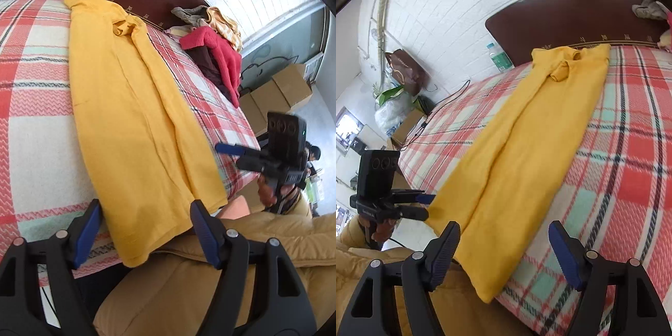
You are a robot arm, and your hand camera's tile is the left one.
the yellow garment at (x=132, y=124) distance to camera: 0.165 m
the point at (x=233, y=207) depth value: 0.684 m
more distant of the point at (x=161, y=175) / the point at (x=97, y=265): The point at (x=161, y=175)
